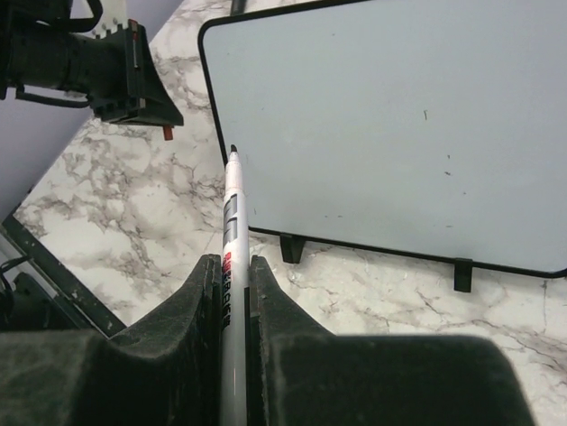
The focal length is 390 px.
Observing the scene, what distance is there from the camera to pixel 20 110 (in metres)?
0.64

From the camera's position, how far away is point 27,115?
64.8cm

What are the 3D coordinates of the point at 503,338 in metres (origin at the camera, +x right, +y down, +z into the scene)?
(0.174, 0.100, 0.323)

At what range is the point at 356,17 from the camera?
275mm

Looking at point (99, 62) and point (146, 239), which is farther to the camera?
point (146, 239)

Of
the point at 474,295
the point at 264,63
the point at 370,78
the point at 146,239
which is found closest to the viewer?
the point at 370,78

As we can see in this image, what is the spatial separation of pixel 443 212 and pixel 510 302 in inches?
3.79

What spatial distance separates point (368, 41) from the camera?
28.0cm

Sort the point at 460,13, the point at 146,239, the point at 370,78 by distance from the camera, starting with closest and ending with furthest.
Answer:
the point at 460,13
the point at 370,78
the point at 146,239

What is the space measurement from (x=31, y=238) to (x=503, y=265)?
0.64 m

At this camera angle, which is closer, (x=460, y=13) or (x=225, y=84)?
(x=460, y=13)

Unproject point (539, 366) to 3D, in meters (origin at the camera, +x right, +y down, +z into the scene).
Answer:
(0.192, 0.116, 0.308)

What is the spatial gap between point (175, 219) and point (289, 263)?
0.603 feet

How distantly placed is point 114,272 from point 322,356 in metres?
0.52

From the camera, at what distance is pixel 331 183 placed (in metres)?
0.35

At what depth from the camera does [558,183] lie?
0.27m

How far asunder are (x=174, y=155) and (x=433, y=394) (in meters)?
0.56

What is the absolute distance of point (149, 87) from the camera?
427 millimetres

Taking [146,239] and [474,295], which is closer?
[474,295]

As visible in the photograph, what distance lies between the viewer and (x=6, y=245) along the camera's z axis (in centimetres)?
60.3

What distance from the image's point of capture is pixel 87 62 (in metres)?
0.36

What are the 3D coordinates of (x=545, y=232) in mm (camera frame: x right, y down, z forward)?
(186, 14, 292)

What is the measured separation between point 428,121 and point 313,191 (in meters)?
0.12
